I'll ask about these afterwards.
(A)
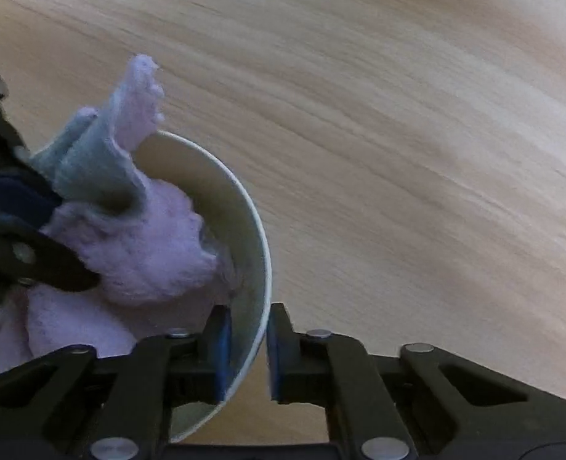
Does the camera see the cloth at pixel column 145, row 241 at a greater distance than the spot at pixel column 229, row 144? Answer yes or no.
no
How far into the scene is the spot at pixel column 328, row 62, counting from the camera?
Roughly 9.8 inches from the viewpoint.
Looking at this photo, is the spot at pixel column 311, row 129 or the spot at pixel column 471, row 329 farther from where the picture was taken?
the spot at pixel column 311, row 129
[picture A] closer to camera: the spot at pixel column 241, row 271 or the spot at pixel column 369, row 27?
It's the spot at pixel column 241, row 271.
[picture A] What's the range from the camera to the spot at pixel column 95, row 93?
Around 9.7 inches.
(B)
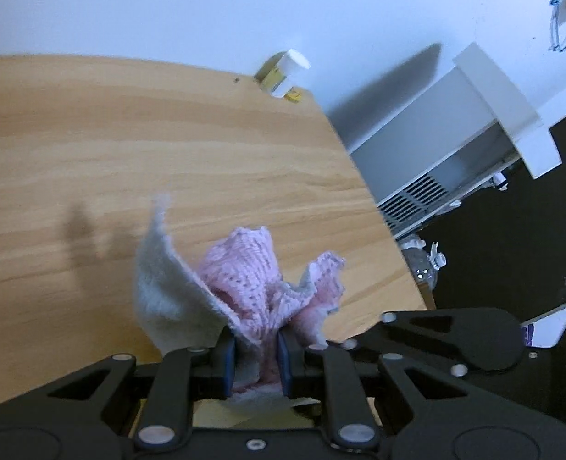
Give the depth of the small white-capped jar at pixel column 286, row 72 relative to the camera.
Its depth is about 17.2 inches.
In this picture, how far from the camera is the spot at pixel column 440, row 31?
20.1 inches, roughly.
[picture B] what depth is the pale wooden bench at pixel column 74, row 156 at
Close to 9.5 inches.
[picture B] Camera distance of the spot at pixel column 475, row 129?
Maybe 18.2 inches.
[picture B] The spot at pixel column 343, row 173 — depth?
That's 19.1 inches.
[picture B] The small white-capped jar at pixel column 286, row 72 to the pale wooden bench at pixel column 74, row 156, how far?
I'd say 12.1 inches.
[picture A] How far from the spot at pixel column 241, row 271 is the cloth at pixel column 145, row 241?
Roughly 1.3 inches.
